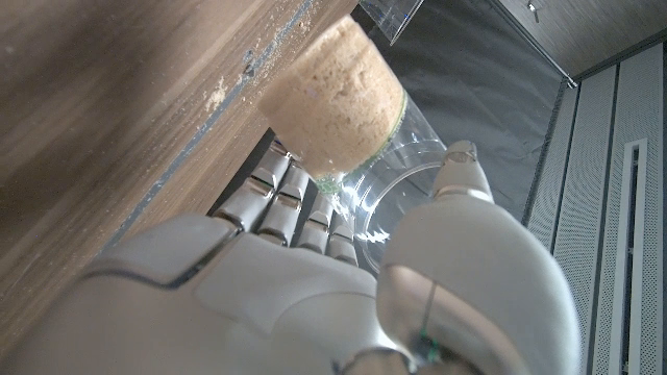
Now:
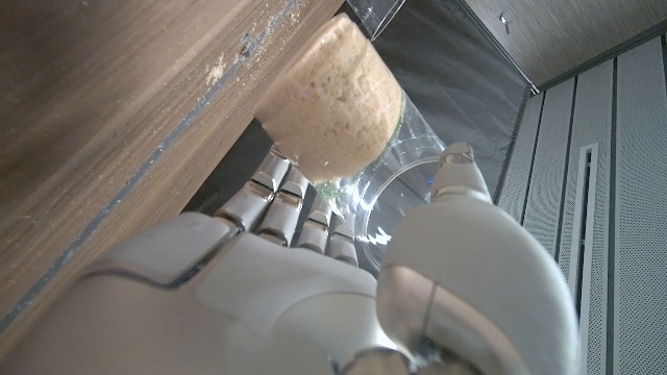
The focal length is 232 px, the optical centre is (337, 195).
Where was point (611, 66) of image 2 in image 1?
[660, 50]
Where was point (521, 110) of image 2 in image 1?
[556, 107]
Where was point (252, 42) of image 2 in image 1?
[257, 58]
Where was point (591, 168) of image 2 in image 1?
[639, 166]
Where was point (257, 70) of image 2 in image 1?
[266, 85]
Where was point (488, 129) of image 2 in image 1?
[518, 130]
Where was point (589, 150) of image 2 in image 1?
[636, 147]
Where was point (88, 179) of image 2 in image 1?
[67, 236]
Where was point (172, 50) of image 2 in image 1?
[156, 84]
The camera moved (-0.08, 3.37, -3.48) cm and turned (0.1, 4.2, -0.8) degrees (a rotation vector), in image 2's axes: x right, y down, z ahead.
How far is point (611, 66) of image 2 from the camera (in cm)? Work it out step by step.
Same point in image 1: (660, 50)
Lens distortion: small, but non-square pixels can throw off triangulation
Depth ≈ 166.8 cm
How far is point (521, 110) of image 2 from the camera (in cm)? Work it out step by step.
Same point in image 1: (556, 107)
Lens distortion: small
Without the rotation = (556, 107) rotated by (-0.1, -4.2, 0.8) degrees = (527, 116)
Shift in x = 527 − 521 = 6 px, too small to triangulate
Depth ≈ 105.4 cm
